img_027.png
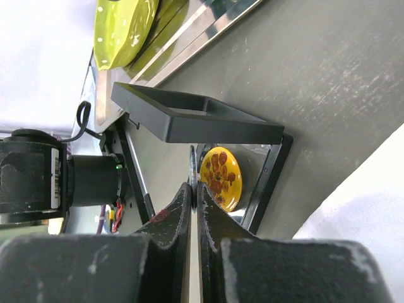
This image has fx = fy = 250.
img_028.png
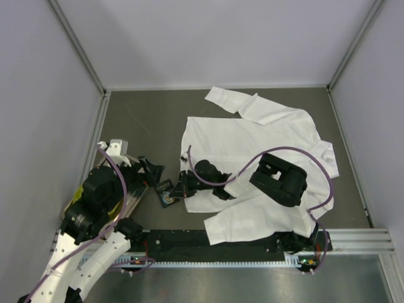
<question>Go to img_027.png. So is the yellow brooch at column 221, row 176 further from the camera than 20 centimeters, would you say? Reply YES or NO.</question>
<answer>NO</answer>
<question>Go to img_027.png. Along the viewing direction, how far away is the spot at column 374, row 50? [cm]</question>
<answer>Around 10.5 centimeters</answer>
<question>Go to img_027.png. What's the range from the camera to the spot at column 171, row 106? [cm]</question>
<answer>Around 15.0 centimeters</answer>
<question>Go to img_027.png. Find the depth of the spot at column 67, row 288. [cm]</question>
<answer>Around 2.9 centimeters</answer>
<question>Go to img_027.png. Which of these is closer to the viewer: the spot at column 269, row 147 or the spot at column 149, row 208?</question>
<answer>The spot at column 269, row 147</answer>
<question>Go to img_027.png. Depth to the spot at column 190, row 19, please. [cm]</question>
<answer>Around 21.6 centimeters</answer>
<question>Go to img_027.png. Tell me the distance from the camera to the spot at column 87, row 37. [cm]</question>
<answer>Around 47.5 centimeters</answer>
